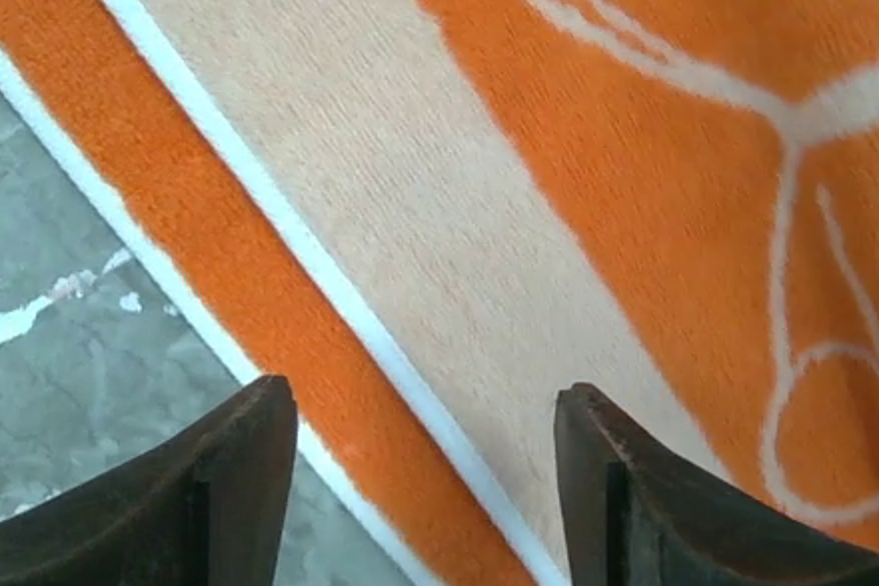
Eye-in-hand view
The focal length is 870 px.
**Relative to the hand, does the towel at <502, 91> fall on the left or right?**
It's right for the towel at <502, 91>.

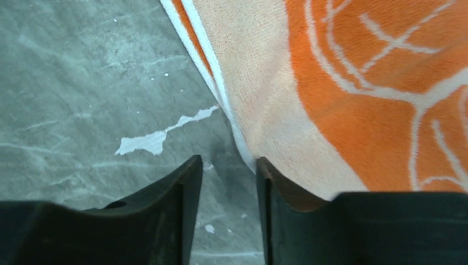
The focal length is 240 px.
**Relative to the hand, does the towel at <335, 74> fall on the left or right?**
It's right for the towel at <335, 74>.

